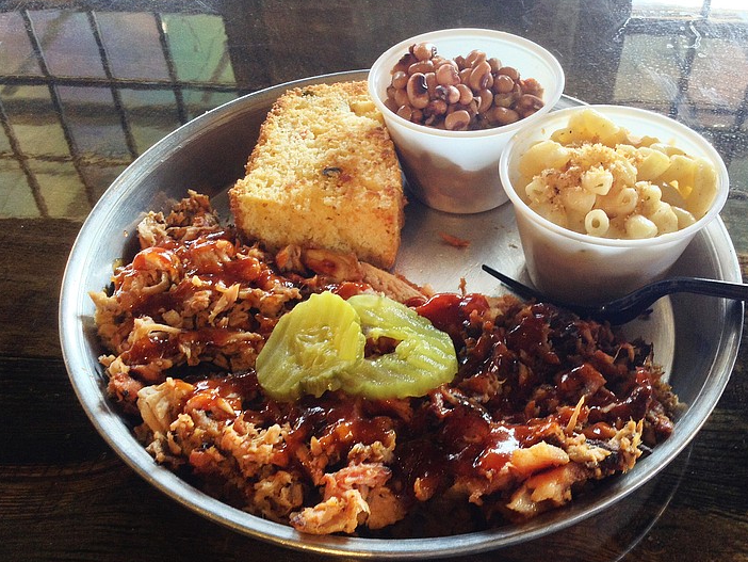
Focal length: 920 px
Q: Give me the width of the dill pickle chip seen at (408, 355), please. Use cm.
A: approx. 3.8 centimetres
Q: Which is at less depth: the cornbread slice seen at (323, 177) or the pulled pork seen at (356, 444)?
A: the pulled pork
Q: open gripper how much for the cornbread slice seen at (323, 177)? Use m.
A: approx. 0.064 metres
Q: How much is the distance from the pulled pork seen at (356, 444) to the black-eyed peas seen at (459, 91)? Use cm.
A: approx. 14.5 centimetres
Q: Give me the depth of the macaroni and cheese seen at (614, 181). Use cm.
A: approx. 30.8 centimetres
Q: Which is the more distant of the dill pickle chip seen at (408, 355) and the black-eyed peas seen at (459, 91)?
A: the black-eyed peas
